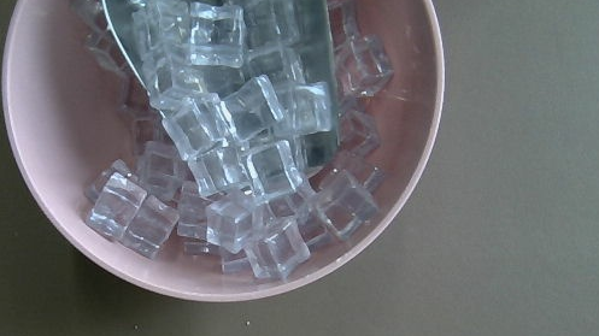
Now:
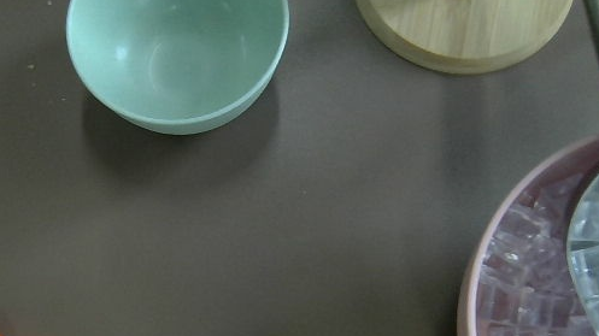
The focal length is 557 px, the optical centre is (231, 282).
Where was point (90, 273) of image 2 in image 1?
out of view
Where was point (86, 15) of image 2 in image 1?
out of view
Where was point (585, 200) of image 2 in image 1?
out of view
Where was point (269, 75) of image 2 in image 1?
out of view
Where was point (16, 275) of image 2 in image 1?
out of view
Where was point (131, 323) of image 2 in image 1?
out of view
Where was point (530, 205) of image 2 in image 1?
out of view
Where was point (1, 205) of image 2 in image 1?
out of view
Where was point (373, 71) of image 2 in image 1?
out of view
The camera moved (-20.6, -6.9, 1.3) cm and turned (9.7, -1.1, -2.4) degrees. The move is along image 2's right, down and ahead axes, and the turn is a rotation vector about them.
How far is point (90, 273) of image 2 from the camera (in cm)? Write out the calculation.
Match in image 1: out of view, so can't triangulate
Depth by eye ≈ 37.5 cm
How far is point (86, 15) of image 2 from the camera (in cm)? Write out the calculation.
Match in image 1: out of view, so can't triangulate
Depth by eye ≈ 35.1 cm
